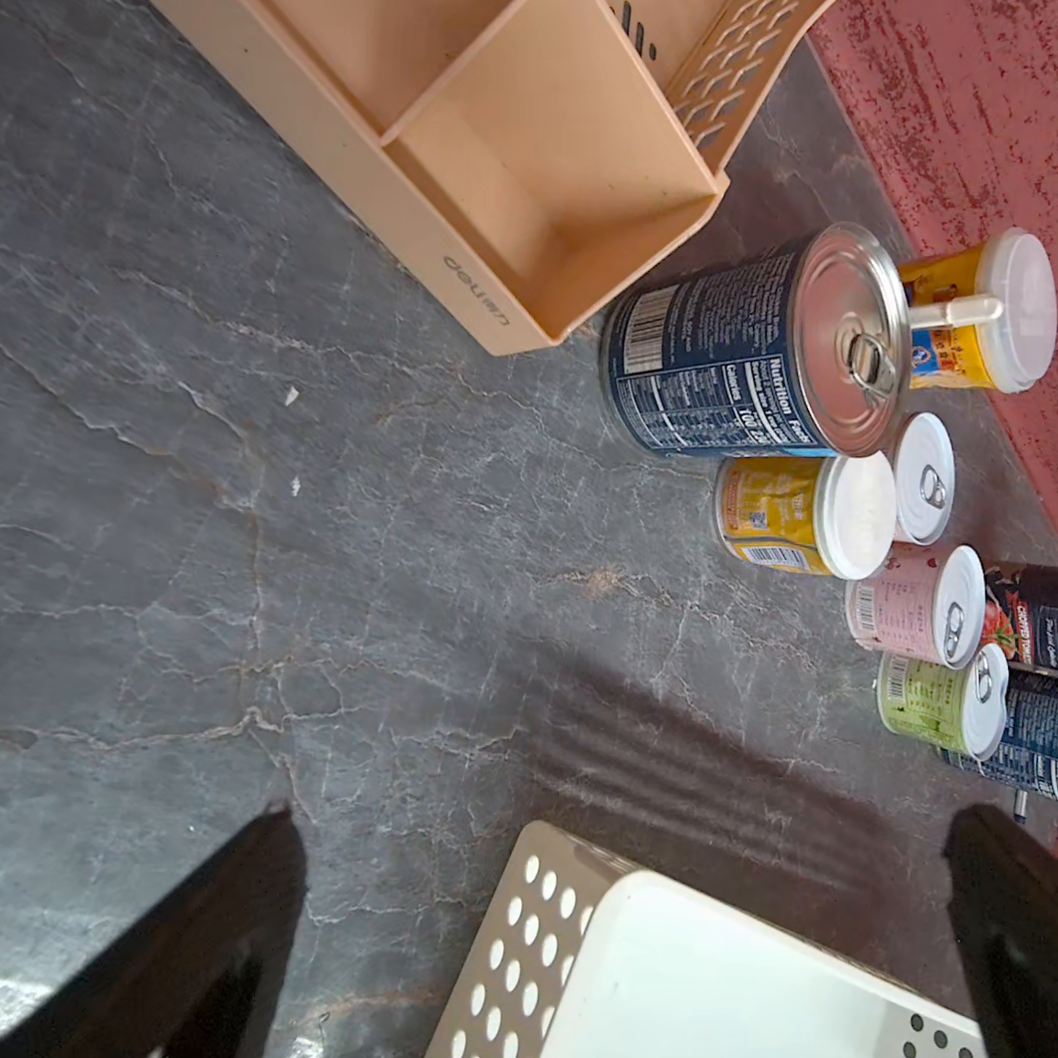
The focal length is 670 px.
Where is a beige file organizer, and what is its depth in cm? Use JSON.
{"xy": [568, 82], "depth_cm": 22.6}
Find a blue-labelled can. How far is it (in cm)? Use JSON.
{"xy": [754, 356], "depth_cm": 25.1}
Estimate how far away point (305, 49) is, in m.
0.205
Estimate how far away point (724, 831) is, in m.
0.381
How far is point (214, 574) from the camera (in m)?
0.217
